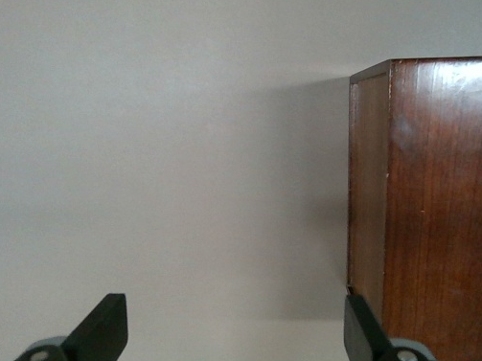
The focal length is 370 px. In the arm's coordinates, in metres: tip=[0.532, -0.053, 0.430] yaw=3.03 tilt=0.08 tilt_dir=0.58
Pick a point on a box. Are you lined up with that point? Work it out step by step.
Box: at (467, 209)
Where the gripper would land: (269, 175)
Offset right in the image ≈ 0.208 m
Offset up in the image ≈ -0.006 m
Image right, in the arm's axes = (cos(yaw), sin(yaw)) = (cos(3.03), sin(3.03)) = (-0.994, 0.111)
Image up, in the arm's axes = (-sin(yaw), cos(yaw)) = (-0.111, -0.994)
Move = offset right · image right + offset up · image up = 0.208 · (-0.994, 0.111) + (-0.006) · (-0.111, -0.994) = (-0.206, 0.029) m
Target = tip + move = (0.532, -0.053) + (-0.206, 0.029) = (0.326, -0.024) m
Distance to move = √((-0.206)² + 0.029²) = 0.208 m
Lined up (within 0.02 m)? 0.208 ≥ 0.02, so no
